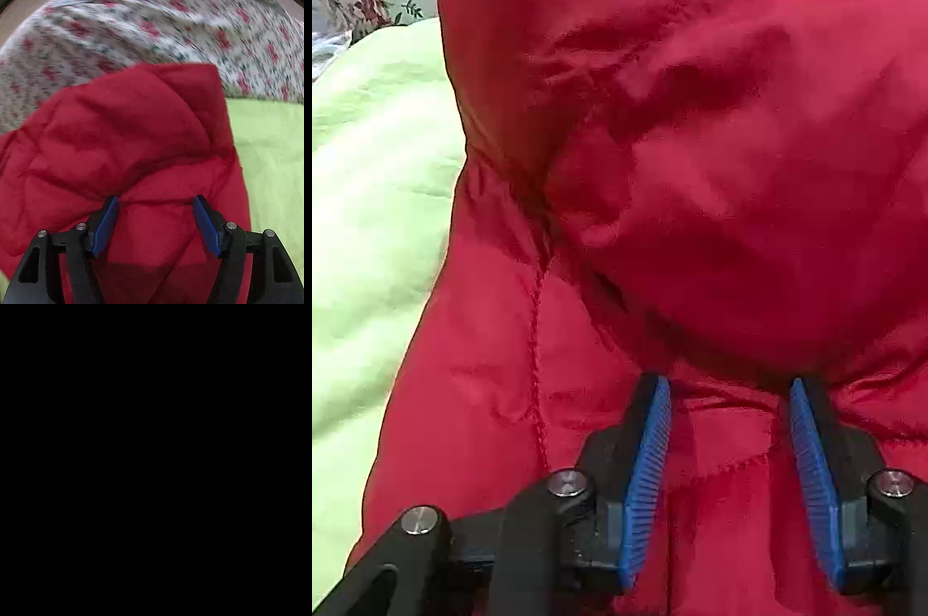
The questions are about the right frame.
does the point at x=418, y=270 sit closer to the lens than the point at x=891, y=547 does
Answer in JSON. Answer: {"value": false}
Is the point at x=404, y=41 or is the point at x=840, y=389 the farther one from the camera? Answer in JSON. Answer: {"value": "point at x=404, y=41"}
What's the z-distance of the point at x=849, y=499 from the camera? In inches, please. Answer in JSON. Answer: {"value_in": 2.9}
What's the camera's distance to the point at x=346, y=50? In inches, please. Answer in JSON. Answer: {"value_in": 10.4}
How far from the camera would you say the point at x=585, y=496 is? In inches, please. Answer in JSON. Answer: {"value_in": 3.1}
